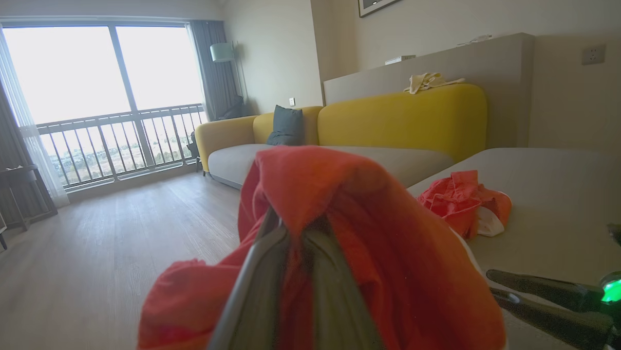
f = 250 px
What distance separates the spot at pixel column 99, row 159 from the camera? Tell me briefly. The distance from the camera to the spot at pixel column 99, row 159 is 2.92 meters.
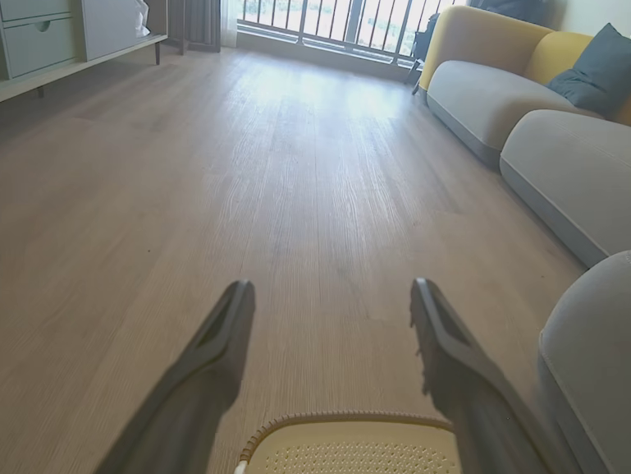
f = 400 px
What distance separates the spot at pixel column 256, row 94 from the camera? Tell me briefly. The distance from the camera to the spot at pixel column 256, row 94 is 2.19 meters.
